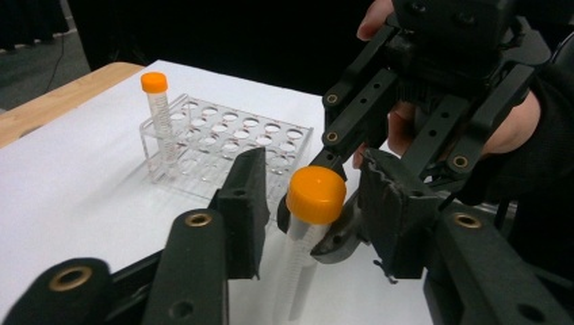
How far is the orange cap at <317, 190> from me, looking through this camera in m?
0.106
the orange cap at <317, 190>, width
Report lengths in m.
0.020
